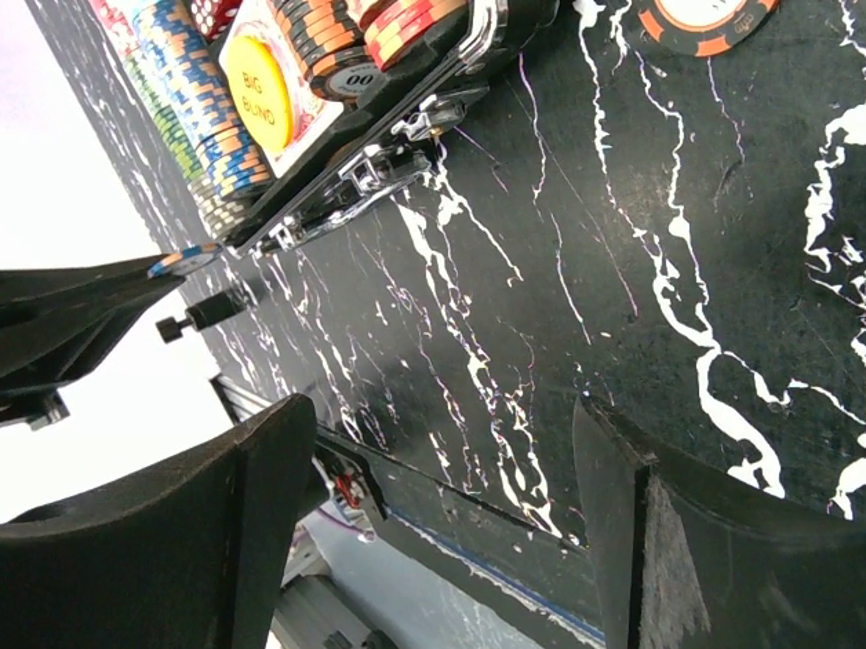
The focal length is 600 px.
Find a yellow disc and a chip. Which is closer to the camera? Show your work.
Yellow disc: pixel (261, 97), depth ≈ 25.7 cm
Chip: pixel (699, 28), depth ≈ 14.9 cm
Comparison: 14.9 < 25.7
Closer: chip
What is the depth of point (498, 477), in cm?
35.1
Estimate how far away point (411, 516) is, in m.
0.509
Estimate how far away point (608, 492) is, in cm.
11.0
